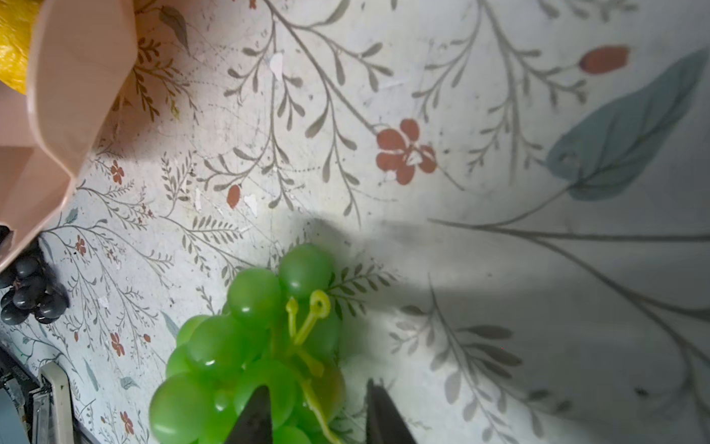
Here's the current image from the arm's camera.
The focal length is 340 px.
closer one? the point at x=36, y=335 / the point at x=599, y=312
The point at x=599, y=312.
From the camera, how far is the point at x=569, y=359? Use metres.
0.096 m.
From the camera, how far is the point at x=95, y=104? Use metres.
0.106 m.
